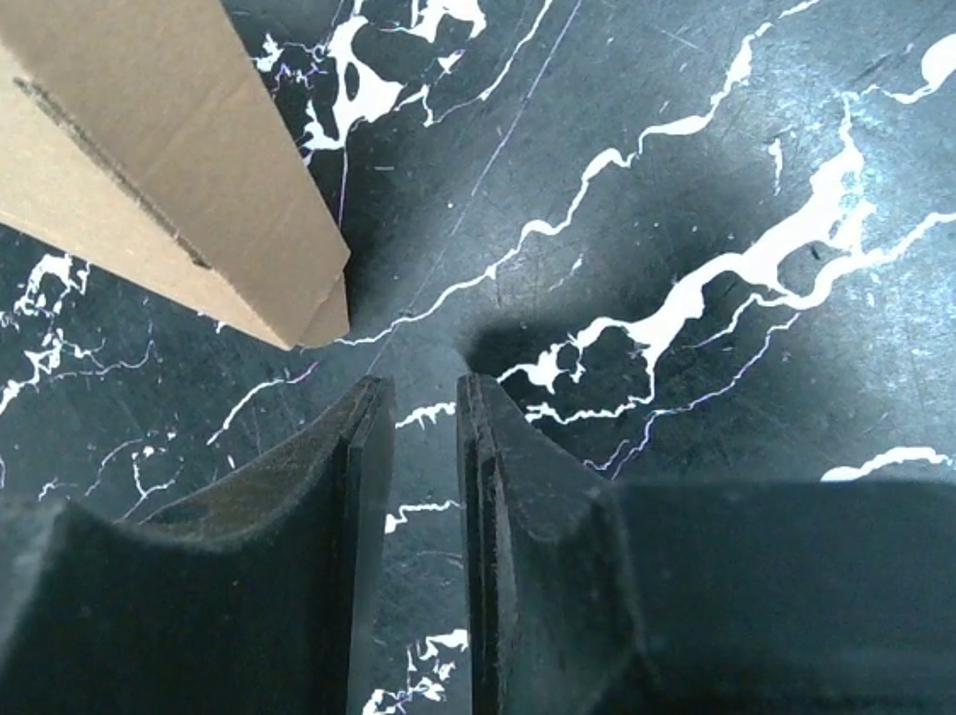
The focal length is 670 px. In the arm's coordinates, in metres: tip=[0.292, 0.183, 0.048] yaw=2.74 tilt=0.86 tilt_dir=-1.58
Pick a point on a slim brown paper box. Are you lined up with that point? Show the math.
Slim brown paper box: pixel (94, 111)
Spot straight below the gripper: (474, 363)
Error right in the image ≈ -0.020 m
Error up in the image ≈ 0.050 m
Image right, in the arm's axes = (cos(yaw), sin(yaw)) = (cos(2.74), sin(2.74)) = (-0.920, 0.391)
Image up, in the arm's axes = (-sin(yaw), cos(yaw)) = (-0.391, -0.920)
Move = error right · image right + error up · image up = -0.020 · (-0.920, 0.391) + 0.050 · (-0.391, -0.920) = (-0.001, -0.054) m
Target = tip + move = (0.292, 0.183) + (-0.001, -0.054) = (0.291, 0.129) m
Distance to move = √((-0.001)² + (-0.054)²) = 0.054 m
Lined up (within 0.02 m)? 0.054 ≥ 0.02, so no
